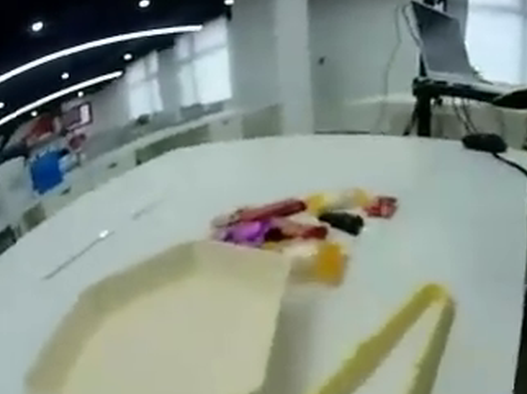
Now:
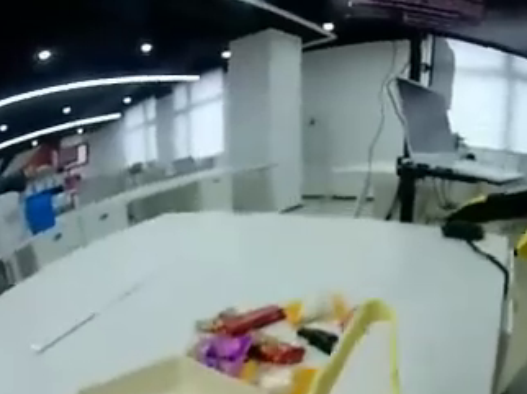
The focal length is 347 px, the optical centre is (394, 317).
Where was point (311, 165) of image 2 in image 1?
[323, 102]
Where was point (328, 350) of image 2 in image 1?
[353, 231]
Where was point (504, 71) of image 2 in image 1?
[520, 9]
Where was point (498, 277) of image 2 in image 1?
[523, 180]
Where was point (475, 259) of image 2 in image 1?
[499, 165]
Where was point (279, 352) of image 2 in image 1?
[301, 230]
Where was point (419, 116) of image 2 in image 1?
[435, 40]
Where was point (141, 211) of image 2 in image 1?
[150, 153]
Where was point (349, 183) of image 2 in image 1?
[362, 117]
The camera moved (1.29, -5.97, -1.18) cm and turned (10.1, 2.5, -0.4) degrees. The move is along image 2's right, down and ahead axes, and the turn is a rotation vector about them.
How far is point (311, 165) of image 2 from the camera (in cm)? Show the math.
In image 1: (323, 102)
Lens distortion: too large to triangulate
Depth ≈ 458.3 cm
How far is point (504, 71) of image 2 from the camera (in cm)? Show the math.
In image 1: (520, 9)
Lens distortion: too large to triangulate
Depth ≈ 330.9 cm
